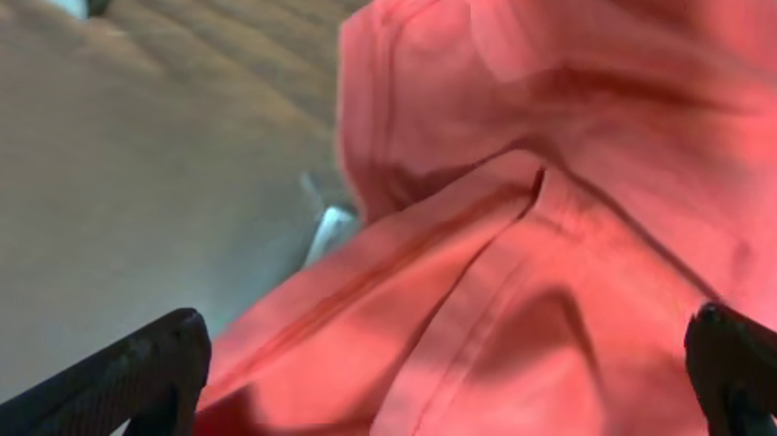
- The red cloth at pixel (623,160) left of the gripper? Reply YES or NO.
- NO
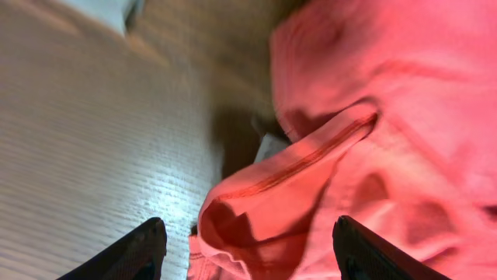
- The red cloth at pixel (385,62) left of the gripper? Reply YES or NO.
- NO
